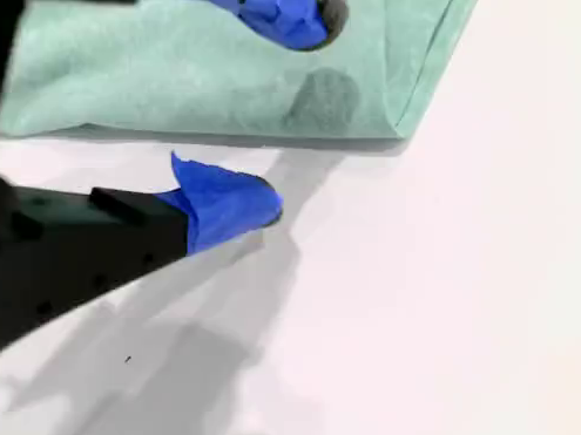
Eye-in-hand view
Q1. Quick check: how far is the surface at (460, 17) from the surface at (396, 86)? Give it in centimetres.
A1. 3.4 cm

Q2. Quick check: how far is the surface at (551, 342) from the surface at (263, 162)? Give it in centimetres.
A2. 11.2 cm

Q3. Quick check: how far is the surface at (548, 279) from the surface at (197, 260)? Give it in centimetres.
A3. 11.7 cm

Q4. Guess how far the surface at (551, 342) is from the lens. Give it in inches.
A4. 4.9 in

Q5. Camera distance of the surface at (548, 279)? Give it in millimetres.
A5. 130 mm

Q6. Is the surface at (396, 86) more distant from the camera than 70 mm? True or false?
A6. True

